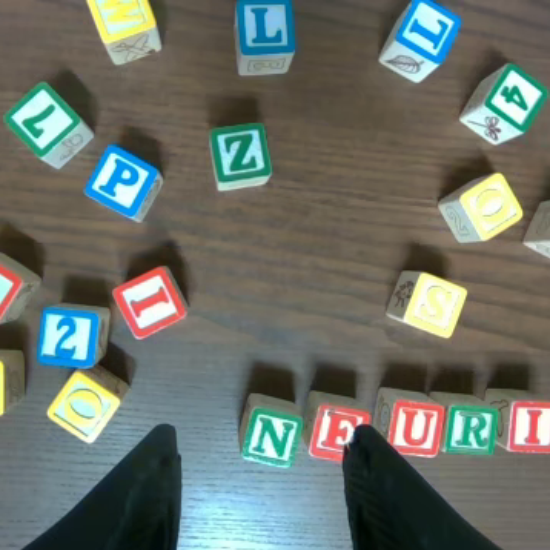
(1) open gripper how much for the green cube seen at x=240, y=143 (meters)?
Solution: About 0.031 m.
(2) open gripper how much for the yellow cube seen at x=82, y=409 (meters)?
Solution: About 0.029 m.
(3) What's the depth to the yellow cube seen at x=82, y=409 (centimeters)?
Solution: About 26.6 cm.
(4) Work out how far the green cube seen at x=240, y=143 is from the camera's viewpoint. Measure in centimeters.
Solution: About 27.0 cm.
